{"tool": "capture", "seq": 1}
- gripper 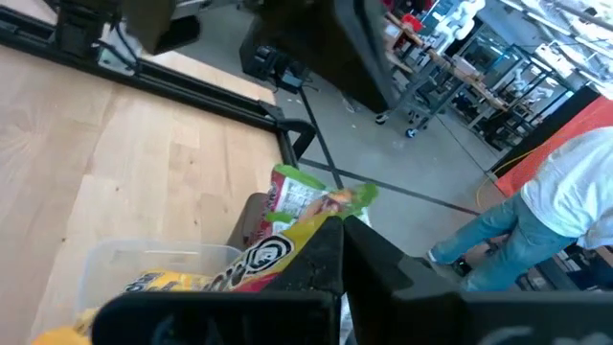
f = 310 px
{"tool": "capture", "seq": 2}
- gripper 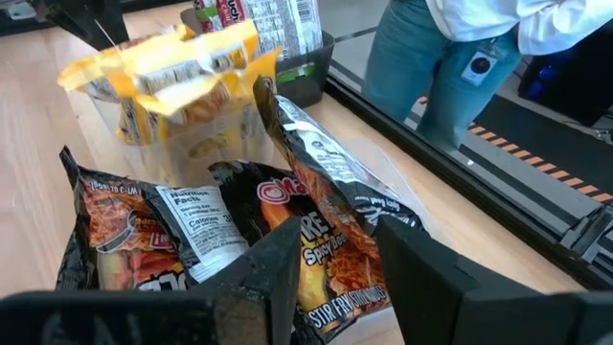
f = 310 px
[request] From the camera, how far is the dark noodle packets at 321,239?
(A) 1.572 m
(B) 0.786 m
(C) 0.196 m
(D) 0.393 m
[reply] (C)
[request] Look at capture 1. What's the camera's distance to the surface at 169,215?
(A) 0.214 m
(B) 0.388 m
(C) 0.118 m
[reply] (B)
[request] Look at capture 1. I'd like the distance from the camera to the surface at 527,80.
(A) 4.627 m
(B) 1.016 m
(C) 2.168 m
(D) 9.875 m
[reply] (A)
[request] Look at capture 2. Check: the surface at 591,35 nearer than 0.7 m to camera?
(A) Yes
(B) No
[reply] (B)
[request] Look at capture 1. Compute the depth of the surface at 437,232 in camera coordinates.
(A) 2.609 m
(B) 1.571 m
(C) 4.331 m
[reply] (A)
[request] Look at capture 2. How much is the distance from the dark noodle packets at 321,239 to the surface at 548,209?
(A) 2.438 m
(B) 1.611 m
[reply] (B)
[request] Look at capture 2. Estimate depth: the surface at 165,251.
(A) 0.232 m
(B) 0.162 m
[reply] (B)
